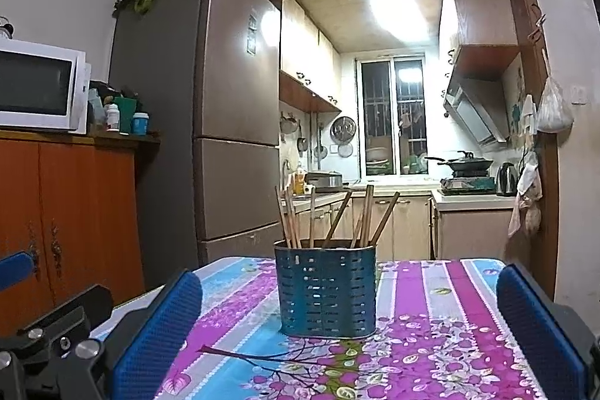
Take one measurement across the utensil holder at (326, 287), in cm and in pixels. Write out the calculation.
Actual size ≈ 14.2 cm
Opposite edges: (278, 289), (375, 289)
Size in the image = 375 - 278 = 97 px
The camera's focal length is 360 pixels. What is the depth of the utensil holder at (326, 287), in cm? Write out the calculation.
Distance from the camera = focal length × actual size / size in the image = 360 × 14.2 / 97 = 52.7 cm
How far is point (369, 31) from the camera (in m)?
3.331
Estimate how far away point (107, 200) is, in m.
0.973
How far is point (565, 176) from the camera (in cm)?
147.6
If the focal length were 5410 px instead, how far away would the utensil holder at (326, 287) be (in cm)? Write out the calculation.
Distance from the camera = focal length × actual size / size in the image = 5410 × 14.2 / 97 = 792.0 cm
